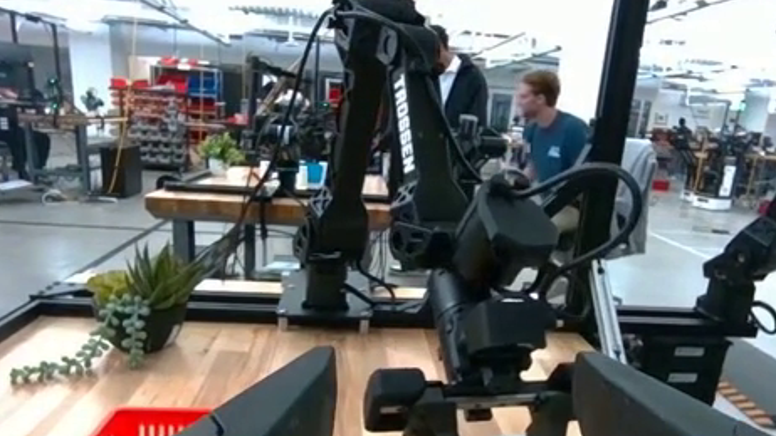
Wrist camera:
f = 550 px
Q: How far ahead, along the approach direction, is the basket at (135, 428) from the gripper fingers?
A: It's 241 millimetres.
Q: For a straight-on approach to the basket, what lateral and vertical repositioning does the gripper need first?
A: 216 millimetres to the left and 180 millimetres down.
